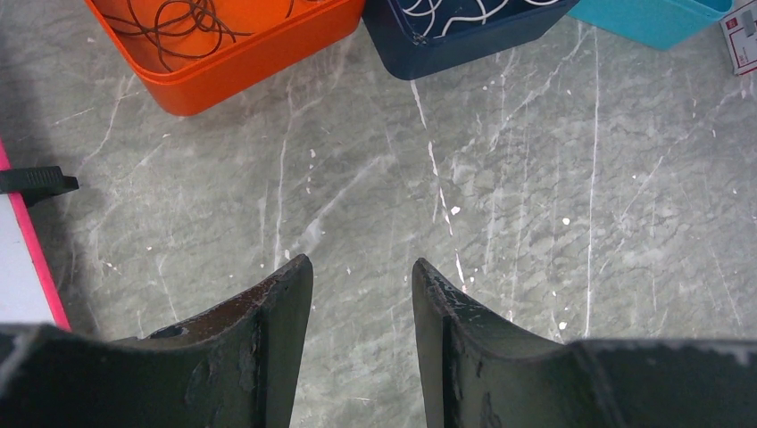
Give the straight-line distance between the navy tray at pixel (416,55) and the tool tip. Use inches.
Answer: 8.4 inches
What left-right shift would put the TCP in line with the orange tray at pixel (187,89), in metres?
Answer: left by 0.122 metres
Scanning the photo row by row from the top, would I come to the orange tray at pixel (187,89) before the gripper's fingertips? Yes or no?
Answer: yes
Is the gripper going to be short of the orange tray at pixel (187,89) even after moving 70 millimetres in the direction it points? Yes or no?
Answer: yes
